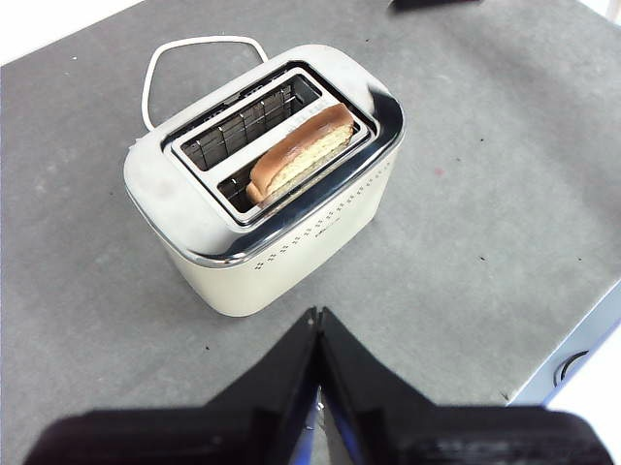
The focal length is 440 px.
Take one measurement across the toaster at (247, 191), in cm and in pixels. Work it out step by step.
Actual span ≈ 24.7 cm
Edge pixels: (164, 247), (390, 95)
Apparent span = √((390 - 164)² + (247 - 95)²) = 272 px
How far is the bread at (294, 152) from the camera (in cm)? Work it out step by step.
Actual span ≈ 10.6 cm
Edge pixels: (247, 185), (350, 115)
Apparent span = √((350 - 247)² + (185 - 115)²) = 125 px
Distance = focal length · actual span / apparent span = 440 · 10.6 / 125 = 37.3 cm
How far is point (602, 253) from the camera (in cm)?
56.5
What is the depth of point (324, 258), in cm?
51.8
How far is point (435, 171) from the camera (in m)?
0.606
